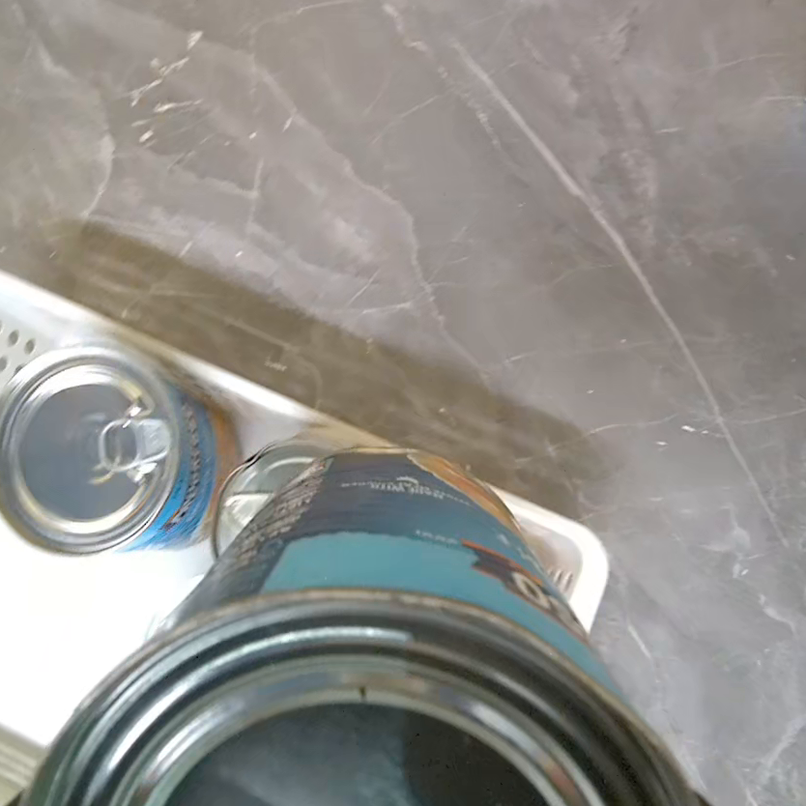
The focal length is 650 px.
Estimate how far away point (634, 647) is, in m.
0.365
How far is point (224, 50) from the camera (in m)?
0.421
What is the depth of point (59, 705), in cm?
37.4
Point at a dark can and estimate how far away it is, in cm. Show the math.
Pixel: (111, 441)
Opposite edges: (110, 346), (110, 549)
Apparent size = 549 - 346 = 203 px
Actual size ~ 8.1 cm
Depth = focal length * actual size / apparent size = 650 * 8.1 / 203 = 25.9 cm
